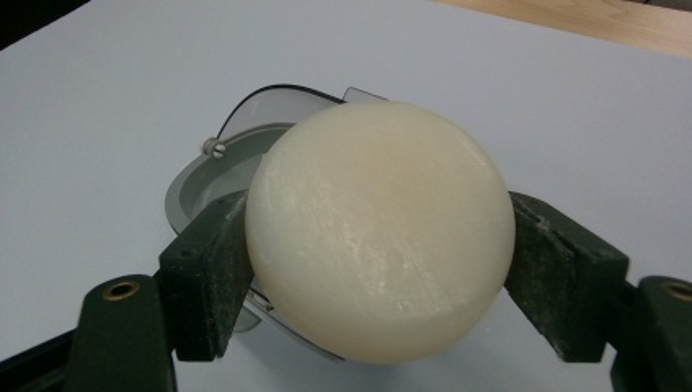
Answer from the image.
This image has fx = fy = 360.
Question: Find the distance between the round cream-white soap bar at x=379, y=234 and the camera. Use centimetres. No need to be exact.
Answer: About 8 cm

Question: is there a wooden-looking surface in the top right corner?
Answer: yes, there is

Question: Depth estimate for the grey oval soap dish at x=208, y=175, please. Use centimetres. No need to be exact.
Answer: About 16 cm

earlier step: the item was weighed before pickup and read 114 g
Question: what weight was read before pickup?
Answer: it was 114 g

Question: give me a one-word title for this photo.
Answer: grasp

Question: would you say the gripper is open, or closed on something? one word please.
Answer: closed

